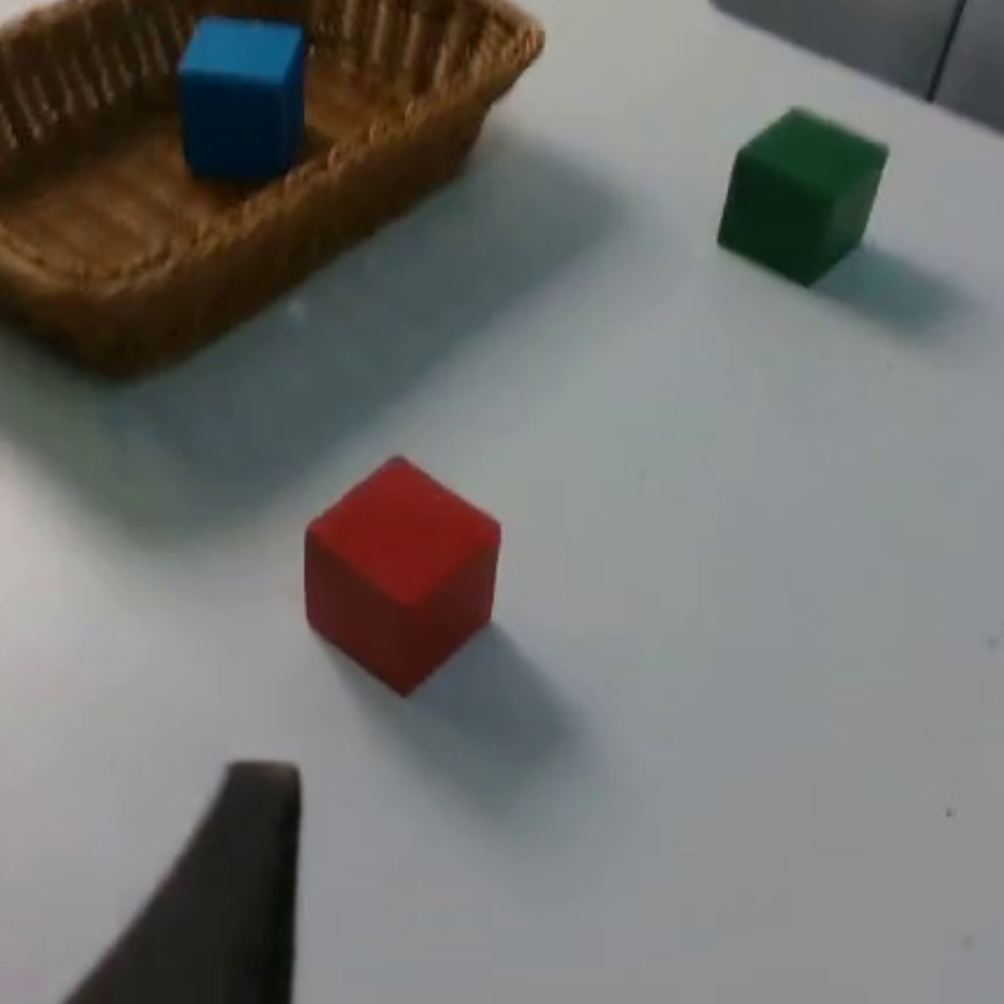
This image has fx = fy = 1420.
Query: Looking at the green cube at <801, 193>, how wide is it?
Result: 69 millimeters
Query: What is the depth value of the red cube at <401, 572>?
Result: 472 millimeters
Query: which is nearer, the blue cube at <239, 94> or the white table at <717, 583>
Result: the white table
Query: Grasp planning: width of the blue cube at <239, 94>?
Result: 58 millimeters
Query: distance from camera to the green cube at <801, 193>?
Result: 629 millimeters
